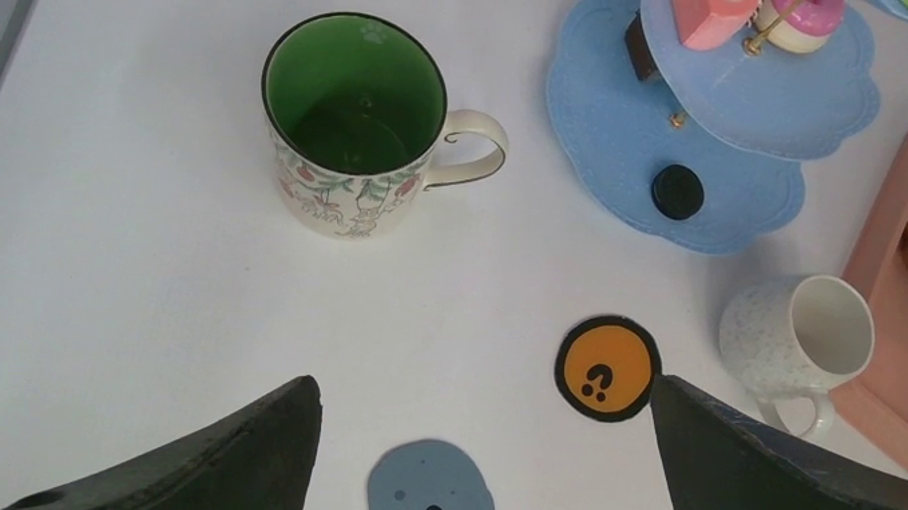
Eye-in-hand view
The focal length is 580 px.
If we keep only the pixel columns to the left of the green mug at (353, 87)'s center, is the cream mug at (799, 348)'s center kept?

no

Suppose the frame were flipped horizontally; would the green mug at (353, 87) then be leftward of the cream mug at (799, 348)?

no

